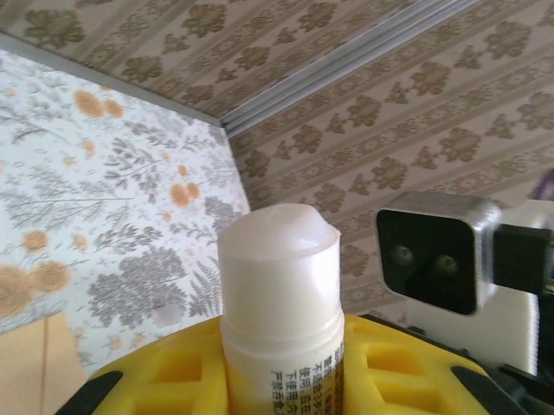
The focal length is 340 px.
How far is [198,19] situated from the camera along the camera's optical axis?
0.493 m

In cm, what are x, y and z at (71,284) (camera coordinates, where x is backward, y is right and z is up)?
(-34.8, -21.7, -7.9)

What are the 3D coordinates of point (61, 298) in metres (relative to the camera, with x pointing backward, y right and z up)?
(-0.333, -0.219, -0.091)

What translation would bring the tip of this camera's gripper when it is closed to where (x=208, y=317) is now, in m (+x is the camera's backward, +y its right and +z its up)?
(-0.410, -0.109, -0.130)

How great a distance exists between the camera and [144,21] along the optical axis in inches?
18.16

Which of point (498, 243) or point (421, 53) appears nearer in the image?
point (498, 243)

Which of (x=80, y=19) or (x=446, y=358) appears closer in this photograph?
(x=446, y=358)

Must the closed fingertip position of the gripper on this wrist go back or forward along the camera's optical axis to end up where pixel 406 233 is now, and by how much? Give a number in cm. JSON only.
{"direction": "forward", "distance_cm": 4.3}

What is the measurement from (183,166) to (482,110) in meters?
0.549

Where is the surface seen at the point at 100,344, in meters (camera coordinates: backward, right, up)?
(-0.351, -0.188, -0.144)

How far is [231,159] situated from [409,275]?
644 millimetres

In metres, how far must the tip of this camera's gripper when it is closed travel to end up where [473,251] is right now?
0.074

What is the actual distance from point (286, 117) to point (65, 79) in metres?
0.451

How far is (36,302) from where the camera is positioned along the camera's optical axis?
1.030ft

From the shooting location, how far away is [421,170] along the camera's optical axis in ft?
2.141

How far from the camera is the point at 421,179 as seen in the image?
0.653 metres

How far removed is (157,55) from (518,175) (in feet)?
2.120

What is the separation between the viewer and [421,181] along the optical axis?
65.2cm

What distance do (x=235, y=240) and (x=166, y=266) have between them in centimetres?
44.6

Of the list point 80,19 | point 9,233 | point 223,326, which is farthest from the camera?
point 80,19

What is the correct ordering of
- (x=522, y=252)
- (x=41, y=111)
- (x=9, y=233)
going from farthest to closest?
(x=41, y=111)
(x=9, y=233)
(x=522, y=252)

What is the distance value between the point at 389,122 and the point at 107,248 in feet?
1.823

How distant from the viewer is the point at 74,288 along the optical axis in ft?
1.144

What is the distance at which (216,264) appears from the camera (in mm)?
568

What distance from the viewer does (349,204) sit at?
71.2 cm

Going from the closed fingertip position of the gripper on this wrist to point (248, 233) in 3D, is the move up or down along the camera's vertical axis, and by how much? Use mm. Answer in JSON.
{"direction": "up", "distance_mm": 30}

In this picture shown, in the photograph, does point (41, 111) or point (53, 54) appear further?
point (53, 54)
